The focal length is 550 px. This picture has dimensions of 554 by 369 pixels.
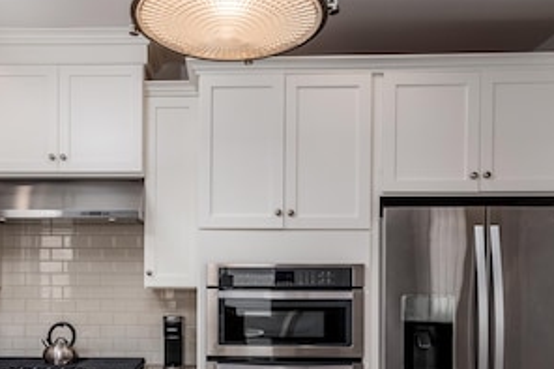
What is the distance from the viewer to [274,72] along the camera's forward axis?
278 centimetres

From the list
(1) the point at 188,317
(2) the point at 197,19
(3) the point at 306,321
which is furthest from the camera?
(1) the point at 188,317

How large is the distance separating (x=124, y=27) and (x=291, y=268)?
1527 mm

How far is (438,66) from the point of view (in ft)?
9.39

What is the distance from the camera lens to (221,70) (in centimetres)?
275

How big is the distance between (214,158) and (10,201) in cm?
110

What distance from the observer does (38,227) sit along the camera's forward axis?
3129 millimetres

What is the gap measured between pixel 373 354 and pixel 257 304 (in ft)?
1.95

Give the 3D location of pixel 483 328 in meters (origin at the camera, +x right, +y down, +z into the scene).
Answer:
(0.92, 0.66, 2.54)

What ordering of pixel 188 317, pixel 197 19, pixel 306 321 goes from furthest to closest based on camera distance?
pixel 188 317 > pixel 306 321 > pixel 197 19

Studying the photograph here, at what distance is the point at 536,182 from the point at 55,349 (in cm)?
263

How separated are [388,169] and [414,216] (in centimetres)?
28

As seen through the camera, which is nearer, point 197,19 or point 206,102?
point 197,19

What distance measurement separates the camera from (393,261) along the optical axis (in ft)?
8.49

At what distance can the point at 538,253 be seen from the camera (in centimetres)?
263

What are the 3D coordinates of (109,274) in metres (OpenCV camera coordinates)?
(-1.01, 0.54, 3.14)

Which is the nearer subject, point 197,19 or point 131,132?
point 197,19

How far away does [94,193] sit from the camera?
2.81m

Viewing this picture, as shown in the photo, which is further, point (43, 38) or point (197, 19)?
point (43, 38)

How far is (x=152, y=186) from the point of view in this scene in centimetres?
293

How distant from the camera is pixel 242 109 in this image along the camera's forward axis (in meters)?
2.75

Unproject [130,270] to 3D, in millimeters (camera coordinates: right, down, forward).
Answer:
(-883, 516, 3153)

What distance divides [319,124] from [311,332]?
1001 mm
